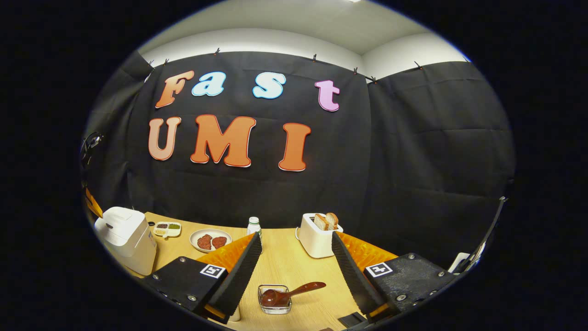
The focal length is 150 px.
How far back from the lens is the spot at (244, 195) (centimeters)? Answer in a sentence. The spot at (244, 195) appears at a camera distance of 78.9 cm.
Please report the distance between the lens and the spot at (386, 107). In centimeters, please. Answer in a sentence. Measured from the camera, the spot at (386, 107) is 83.5 cm away.
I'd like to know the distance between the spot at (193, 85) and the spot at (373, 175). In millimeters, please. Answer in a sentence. Taking depth into account, the spot at (193, 85) and the spot at (373, 175) are 1348 mm apart.
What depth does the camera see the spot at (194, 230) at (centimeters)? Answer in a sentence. Along the camera's viewing axis, the spot at (194, 230) is 56.3 cm out.
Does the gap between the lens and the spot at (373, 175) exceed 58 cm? Yes.
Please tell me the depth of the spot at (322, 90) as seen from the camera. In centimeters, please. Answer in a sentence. Relative to the camera, the spot at (322, 90) sits at a depth of 86.1 cm.
